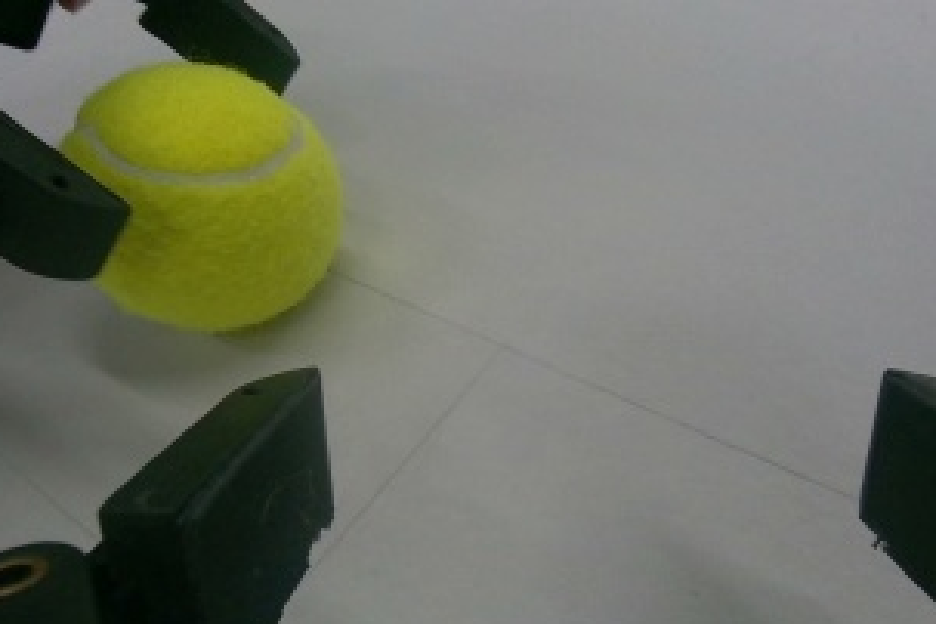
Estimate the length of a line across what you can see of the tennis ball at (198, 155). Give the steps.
Real span ≈ 6.3 cm
Edge pixels: (175, 63), (242, 326)
Apparent span = sqrt((242 - 175)^2 + (326 - 63)^2) = 271 px
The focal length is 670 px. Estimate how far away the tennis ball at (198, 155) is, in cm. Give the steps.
Distance = focal length * real span / apparent span = 670 * 6.3 / 271 = 15.6 cm
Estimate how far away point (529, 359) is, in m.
0.172
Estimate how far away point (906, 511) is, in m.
0.089
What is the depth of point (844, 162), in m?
0.208
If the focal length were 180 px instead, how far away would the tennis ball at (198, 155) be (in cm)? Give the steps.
Distance = focal length * real span / apparent span = 180 * 6.3 / 271 = 4.2 cm
